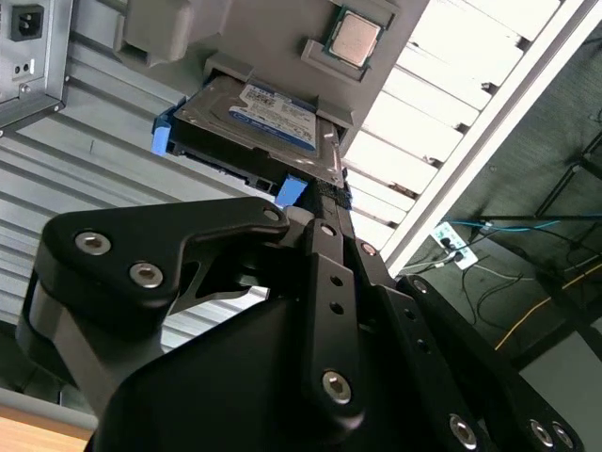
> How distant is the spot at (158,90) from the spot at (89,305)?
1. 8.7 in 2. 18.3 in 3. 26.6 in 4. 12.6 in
4.
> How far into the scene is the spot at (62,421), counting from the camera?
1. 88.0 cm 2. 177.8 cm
2.
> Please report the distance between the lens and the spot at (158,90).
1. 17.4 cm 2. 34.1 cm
2.
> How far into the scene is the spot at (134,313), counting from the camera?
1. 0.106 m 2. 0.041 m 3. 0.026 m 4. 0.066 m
4.
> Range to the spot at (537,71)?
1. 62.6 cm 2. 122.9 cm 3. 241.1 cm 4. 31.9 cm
4.
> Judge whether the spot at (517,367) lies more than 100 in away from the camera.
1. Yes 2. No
2.
